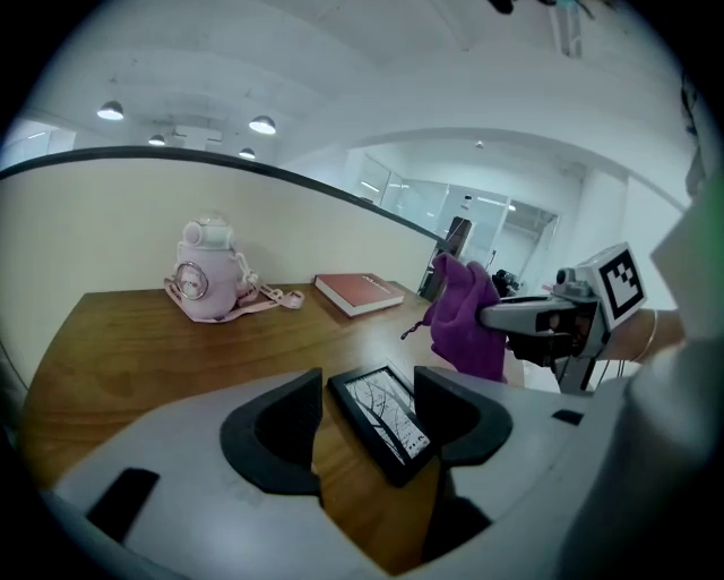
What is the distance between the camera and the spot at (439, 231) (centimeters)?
355 cm
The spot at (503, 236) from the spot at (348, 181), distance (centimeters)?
397 cm
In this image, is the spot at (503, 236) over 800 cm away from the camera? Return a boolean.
false
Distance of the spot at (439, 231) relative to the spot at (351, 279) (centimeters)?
368 cm
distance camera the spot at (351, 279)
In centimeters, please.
52 cm
